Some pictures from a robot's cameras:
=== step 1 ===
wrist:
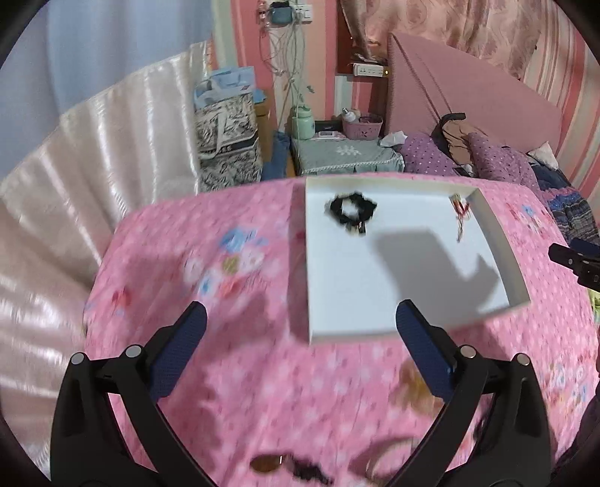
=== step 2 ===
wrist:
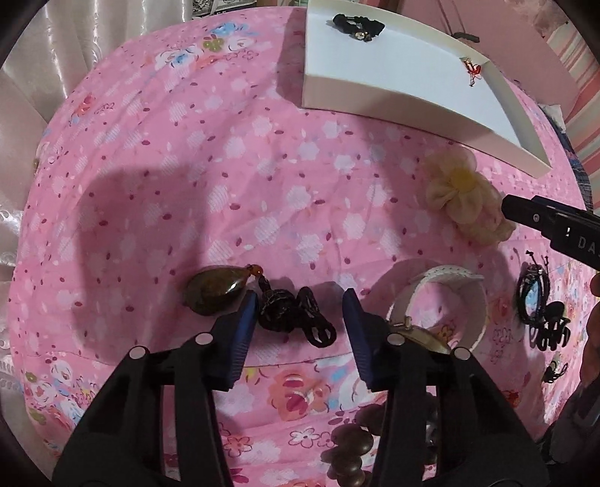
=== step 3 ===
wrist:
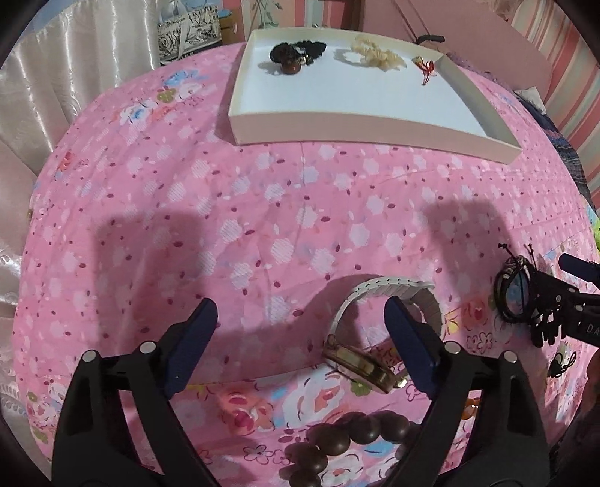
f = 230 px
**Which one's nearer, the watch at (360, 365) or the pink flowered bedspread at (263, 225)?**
watch

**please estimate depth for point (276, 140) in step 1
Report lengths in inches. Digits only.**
41.6

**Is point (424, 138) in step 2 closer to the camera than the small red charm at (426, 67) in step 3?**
yes

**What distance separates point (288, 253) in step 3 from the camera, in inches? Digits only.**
5.8

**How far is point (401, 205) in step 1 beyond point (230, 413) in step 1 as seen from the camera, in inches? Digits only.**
6.4

